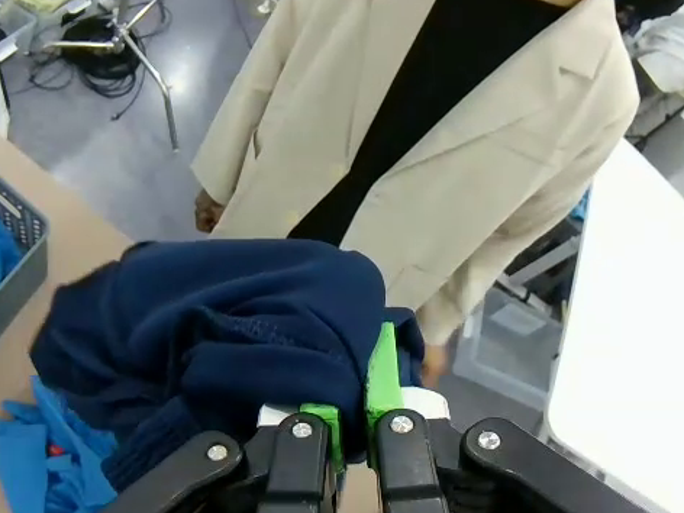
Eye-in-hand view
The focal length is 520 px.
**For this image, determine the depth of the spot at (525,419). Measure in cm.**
The depth is 201.1 cm.

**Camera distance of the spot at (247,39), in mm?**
Somewhere near 2290 mm.

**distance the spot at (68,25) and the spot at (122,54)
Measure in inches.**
Just about 12.1 in.

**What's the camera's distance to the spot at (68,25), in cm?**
Around 189.9 cm.

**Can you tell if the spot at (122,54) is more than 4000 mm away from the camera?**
No.

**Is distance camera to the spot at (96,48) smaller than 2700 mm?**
Yes.

